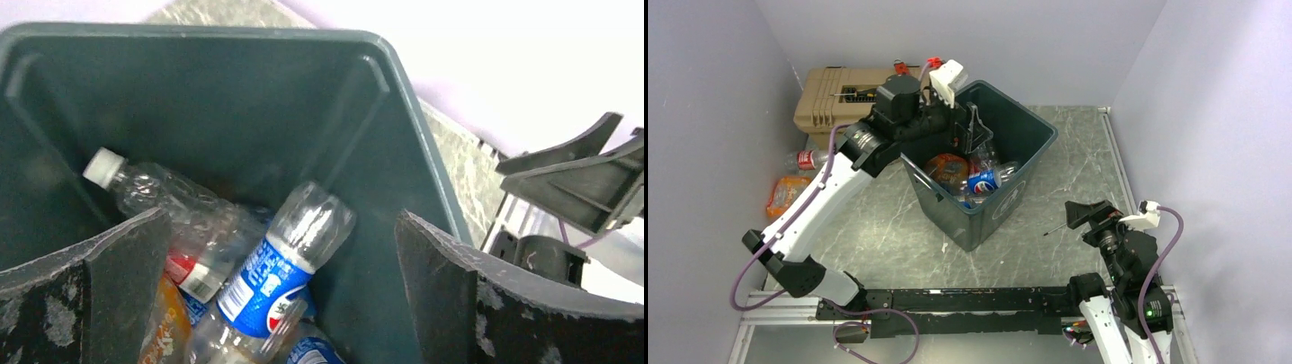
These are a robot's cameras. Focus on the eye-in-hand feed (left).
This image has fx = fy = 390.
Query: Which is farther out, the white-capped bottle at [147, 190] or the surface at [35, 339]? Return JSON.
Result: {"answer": "white-capped bottle at [147, 190]"}
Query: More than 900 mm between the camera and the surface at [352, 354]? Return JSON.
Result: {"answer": false}
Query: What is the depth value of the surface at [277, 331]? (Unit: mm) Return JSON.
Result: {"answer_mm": 362}
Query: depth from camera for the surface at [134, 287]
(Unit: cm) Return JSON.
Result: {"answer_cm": 11.6}
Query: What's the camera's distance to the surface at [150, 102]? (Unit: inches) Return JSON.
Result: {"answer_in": 11.8}
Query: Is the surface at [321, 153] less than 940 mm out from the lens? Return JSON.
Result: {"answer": true}
